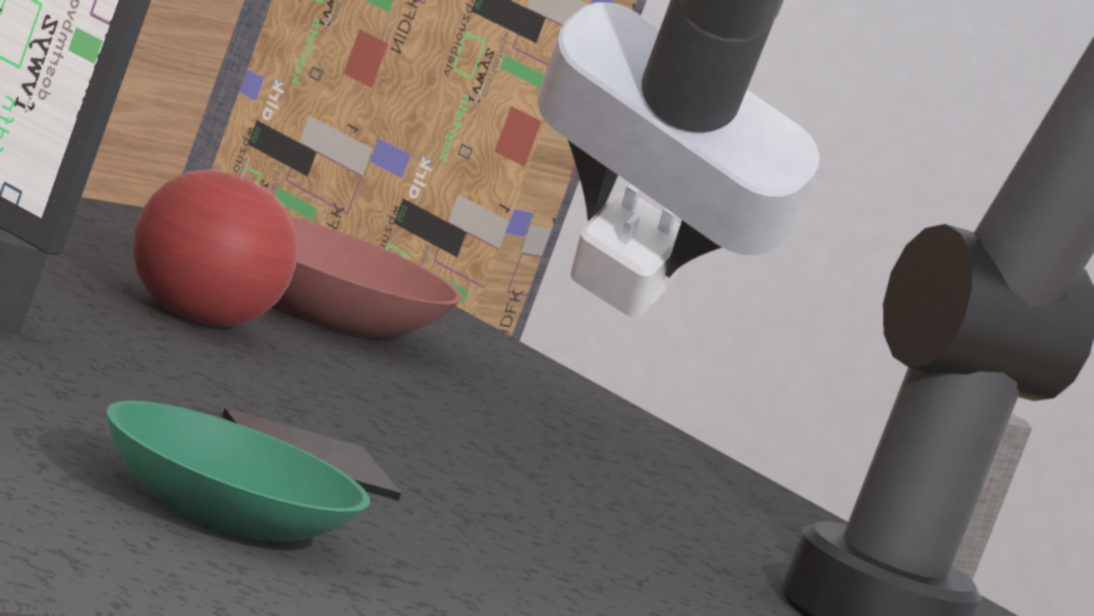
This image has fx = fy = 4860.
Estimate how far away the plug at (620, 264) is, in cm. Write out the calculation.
Physical size ≈ 5.2 cm
Opposite edges: (598, 297), (658, 211)
Apparent size = sqrt((658 - 598)^2 + (297 - 211)^2) = 105 px
Distance from the camera = focal length * physical size / apparent size = 4860 * 5.2 / 105 = 240.7 cm
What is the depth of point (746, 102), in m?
2.326
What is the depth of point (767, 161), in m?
2.307
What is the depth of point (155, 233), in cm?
226.0
